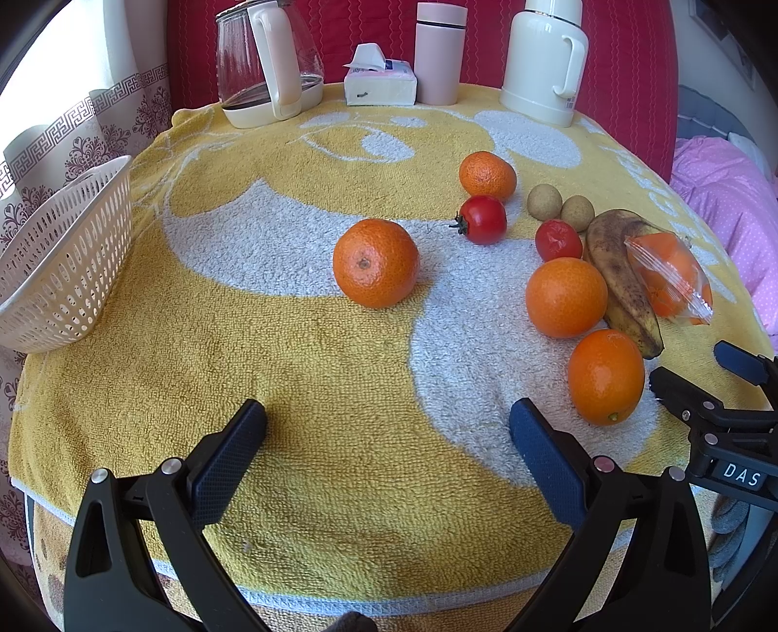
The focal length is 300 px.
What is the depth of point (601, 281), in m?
0.109
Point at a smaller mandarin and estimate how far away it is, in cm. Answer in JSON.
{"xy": [487, 175], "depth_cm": 16.6}
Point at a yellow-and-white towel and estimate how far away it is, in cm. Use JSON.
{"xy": [291, 350], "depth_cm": 12.8}
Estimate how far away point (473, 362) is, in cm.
12.4
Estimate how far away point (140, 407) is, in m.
0.105
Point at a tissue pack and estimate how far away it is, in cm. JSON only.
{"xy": [380, 80], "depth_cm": 29.1}
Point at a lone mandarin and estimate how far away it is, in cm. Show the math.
Pixel: (375, 262)
Endpoints: (374, 308), (378, 219)
Apparent size = √((378 - 374)² + (308 - 219)²) = 89 px
Actual size ≈ 3.9 cm
Distance from the camera = focal length · actual size / apparent size = 300 · 3.9 / 89 = 13.1 cm
